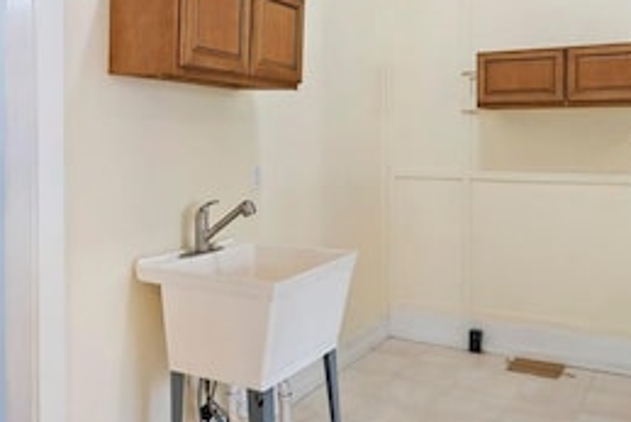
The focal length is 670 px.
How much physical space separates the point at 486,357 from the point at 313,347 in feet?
6.12

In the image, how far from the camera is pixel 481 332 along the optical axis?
12.9 feet

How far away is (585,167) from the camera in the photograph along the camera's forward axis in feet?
12.1

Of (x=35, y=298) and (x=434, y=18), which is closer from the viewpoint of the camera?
(x=35, y=298)

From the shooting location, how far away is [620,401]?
3271 mm

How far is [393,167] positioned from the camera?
4166mm

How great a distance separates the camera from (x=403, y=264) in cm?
419

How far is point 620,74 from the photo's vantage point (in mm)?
3299

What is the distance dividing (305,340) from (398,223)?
206 cm

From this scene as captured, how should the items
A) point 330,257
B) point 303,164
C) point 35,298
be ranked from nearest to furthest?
point 35,298, point 330,257, point 303,164

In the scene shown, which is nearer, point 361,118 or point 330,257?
point 330,257

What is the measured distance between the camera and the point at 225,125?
2.70 meters

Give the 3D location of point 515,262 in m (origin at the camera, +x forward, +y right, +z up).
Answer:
(3.88, 1.14, -0.28)

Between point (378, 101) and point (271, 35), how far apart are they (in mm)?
1695

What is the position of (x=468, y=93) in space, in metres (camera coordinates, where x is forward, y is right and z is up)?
(3.91, 0.90, 0.70)

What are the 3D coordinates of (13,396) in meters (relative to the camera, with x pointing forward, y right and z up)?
(1.97, -0.89, -0.54)

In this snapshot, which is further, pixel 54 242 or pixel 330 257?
pixel 330 257

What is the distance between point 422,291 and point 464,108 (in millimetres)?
1134

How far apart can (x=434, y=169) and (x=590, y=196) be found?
2.89 feet

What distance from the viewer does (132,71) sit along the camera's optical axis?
81.6 inches

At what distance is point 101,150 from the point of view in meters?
2.11

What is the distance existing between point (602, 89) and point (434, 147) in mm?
1025

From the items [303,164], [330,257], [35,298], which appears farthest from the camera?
[303,164]
